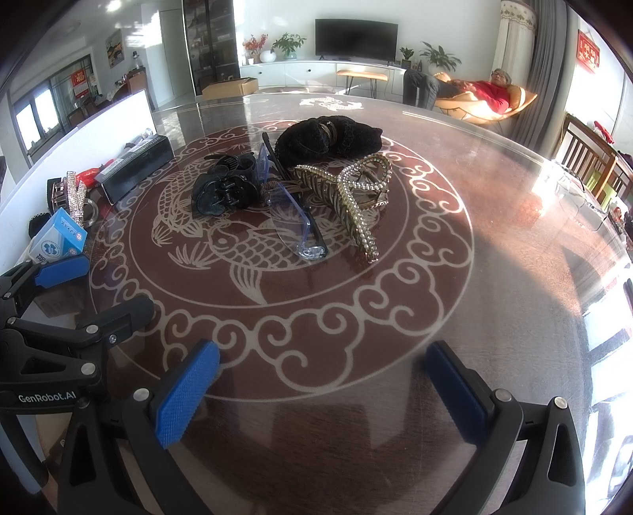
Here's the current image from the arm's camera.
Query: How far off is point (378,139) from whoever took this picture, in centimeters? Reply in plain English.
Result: The depth of point (378,139) is 20.5 cm.
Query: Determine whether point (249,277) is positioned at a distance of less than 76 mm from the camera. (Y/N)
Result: N.
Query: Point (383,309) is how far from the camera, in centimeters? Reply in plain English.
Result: Measured from the camera, point (383,309) is 12.7 cm away.
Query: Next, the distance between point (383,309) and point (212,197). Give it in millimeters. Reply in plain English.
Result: A straight line from point (383,309) to point (212,197) would be 136 mm long.
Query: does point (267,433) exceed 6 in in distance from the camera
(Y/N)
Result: N.
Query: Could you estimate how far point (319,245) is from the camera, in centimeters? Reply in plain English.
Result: Point (319,245) appears at a camera distance of 14.7 cm.
